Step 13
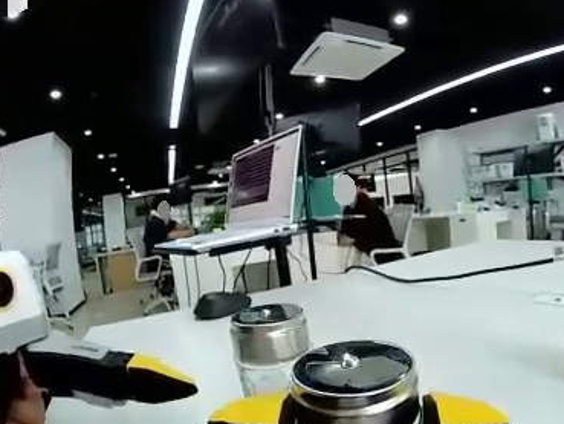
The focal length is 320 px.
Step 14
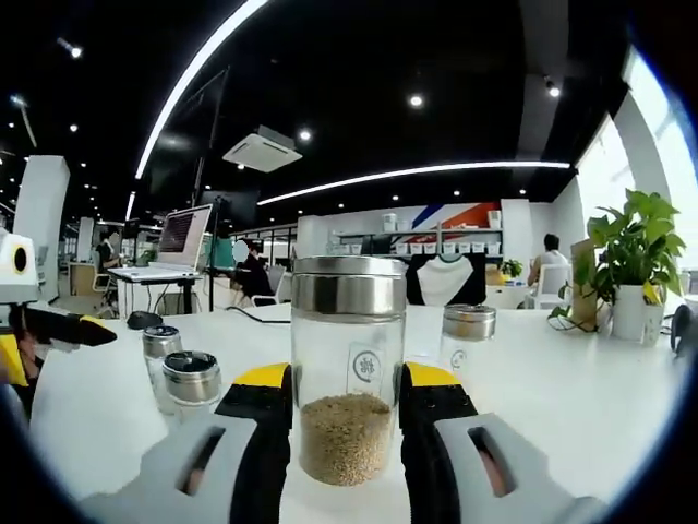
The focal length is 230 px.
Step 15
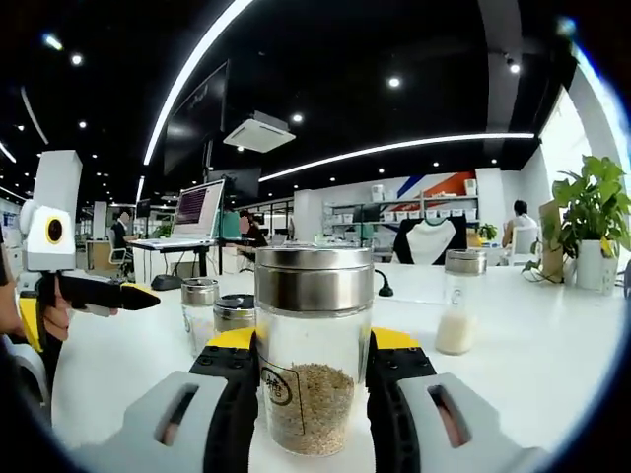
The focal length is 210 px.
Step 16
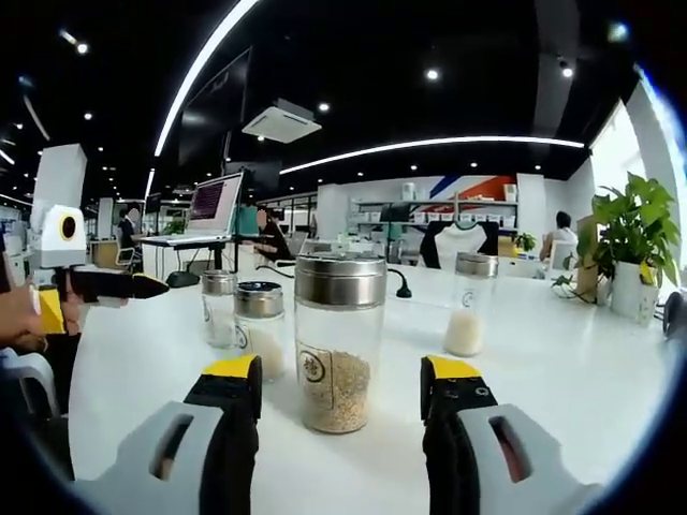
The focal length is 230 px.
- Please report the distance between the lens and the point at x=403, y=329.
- That's 12.4 inches.
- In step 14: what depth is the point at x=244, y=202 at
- The point at x=244, y=202 sits about 73.2 inches away.
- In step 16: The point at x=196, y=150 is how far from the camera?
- 29.2 inches or so.
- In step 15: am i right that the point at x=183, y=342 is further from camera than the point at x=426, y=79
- no
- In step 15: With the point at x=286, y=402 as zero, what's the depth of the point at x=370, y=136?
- The point at x=370, y=136 sits 142.3 inches further back.
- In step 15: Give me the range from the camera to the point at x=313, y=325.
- Depth: 2.8 inches.
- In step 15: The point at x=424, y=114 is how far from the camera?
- The depth is 106.1 inches.
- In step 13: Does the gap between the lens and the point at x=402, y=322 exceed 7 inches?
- yes
